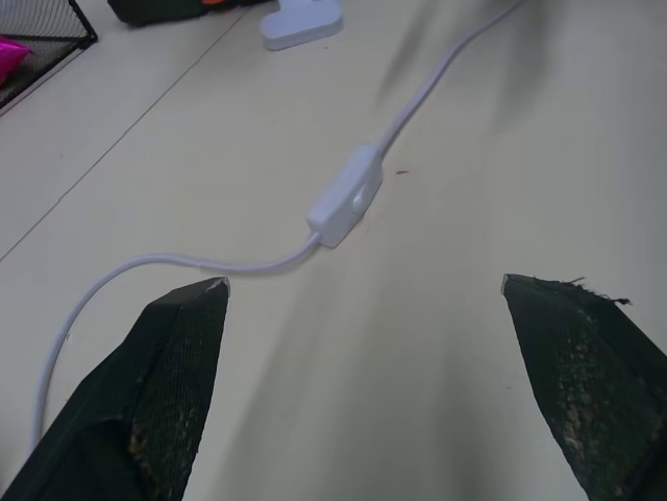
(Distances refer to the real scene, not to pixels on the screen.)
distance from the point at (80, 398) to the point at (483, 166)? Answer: About 0.216 m, straight-line.
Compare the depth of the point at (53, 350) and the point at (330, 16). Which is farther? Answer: It's the point at (330, 16).
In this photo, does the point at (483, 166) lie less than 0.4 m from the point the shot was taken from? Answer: yes
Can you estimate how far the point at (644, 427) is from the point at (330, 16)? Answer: Around 0.351 m, point to point.
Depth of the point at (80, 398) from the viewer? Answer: About 0.059 m.
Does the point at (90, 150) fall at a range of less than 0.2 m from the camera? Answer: no
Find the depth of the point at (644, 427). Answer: That's 0.059 m.
